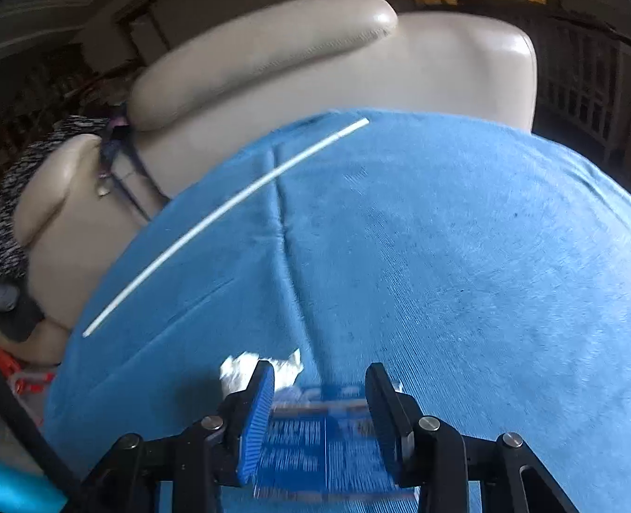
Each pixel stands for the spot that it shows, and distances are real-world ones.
How distant is the point at (x=143, y=330) from the point at (x=358, y=406)?

26.1 cm

What's the camera's distance to the point at (x=143, y=330)?

28.0 cm

Which of the point at (x=421, y=60) or the point at (x=509, y=321) is the shorter distance from the camera?

the point at (x=509, y=321)

Find the difference in distance from the camera, the point at (x=400, y=204) versus the point at (x=358, y=406).

14.3 cm

Estimate the real-world distance between the point at (x=186, y=268) and the point at (x=311, y=311).

18.2 cm

Is the point at (x=186, y=268) located more distant from the camera compared to the point at (x=311, y=311)? (Y/N)

Y

Tell me how far it is between the point at (x=400, y=204) and the point at (x=421, y=60).

35.9 cm

